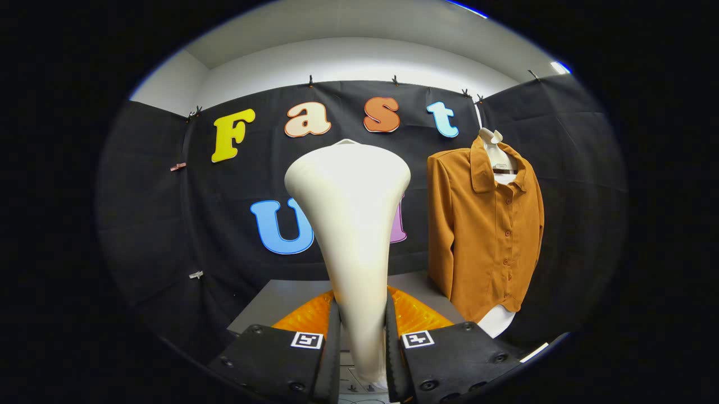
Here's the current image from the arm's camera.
### From where this photo was taken, how far away is point (231,170)?
A) 0.72 m
B) 1.20 m
A

### From where this photo was taken, how far away is point (413,228)?
A) 0.90 m
B) 0.56 m
A

### From where this photo was taken, how far away is point (447,283)?
A) 0.58 m
B) 0.20 m
C) 0.12 m
D) 0.34 m
D

### From where this photo was taken, how far away is point (317,92)?
A) 0.30 m
B) 0.75 m
C) 0.48 m
D) 1.17 m
B

